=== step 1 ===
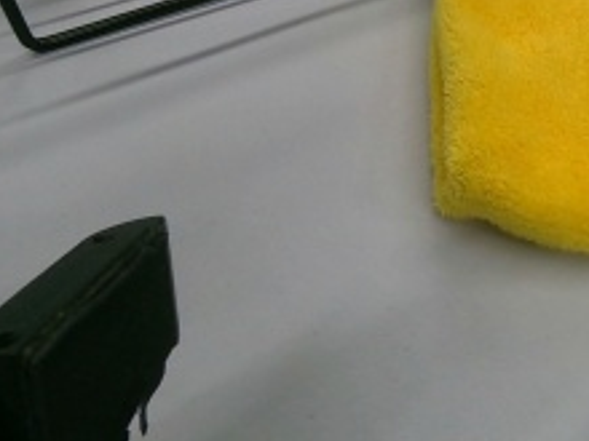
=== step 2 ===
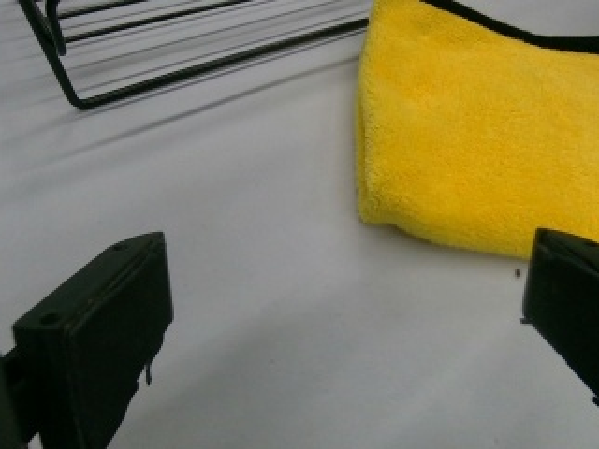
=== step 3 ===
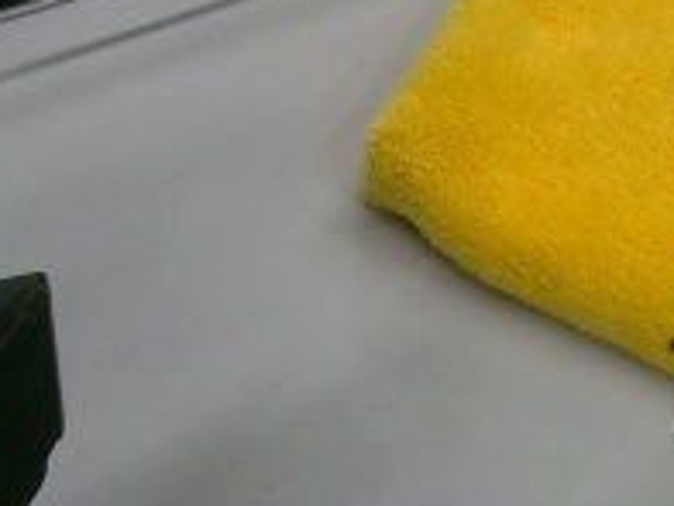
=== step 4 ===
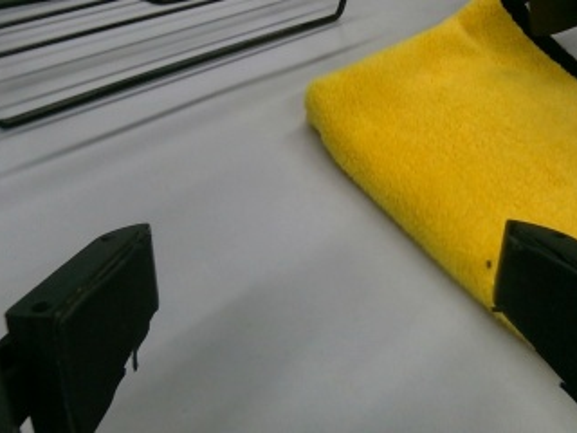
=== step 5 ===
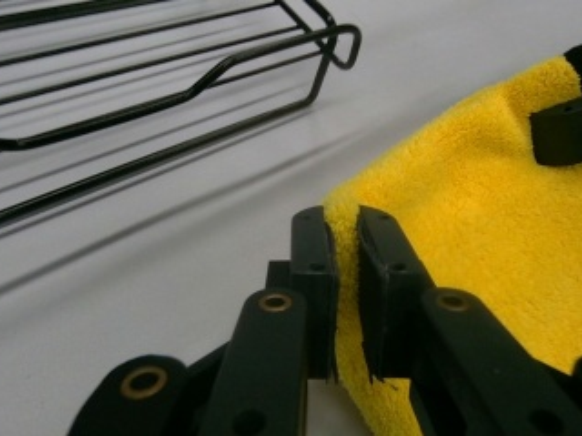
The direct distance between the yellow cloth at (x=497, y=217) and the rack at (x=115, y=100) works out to 16.2 cm.
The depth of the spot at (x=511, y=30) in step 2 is 25.0 cm.
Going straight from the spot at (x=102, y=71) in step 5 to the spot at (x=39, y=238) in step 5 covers 8.7 cm.
